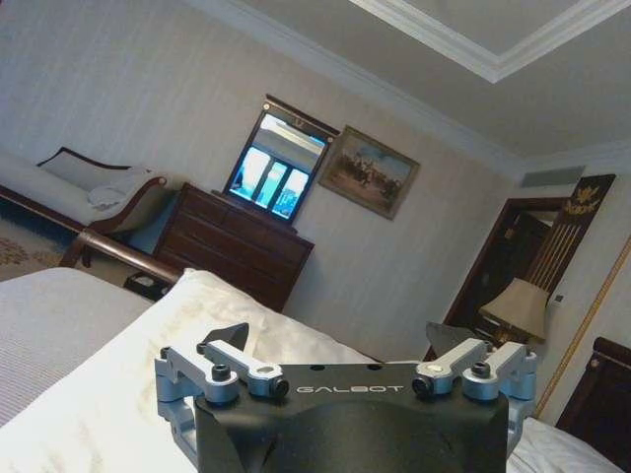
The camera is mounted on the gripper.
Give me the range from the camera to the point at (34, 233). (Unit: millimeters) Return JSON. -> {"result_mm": 2912}
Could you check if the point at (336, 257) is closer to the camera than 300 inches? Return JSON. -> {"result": true}
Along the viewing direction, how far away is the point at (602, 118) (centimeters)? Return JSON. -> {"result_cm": 256.3}
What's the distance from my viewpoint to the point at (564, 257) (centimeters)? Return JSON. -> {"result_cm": 271.2}
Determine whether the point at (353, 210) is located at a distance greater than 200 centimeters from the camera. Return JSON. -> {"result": true}
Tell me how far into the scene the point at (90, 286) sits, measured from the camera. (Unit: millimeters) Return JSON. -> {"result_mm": 1489}
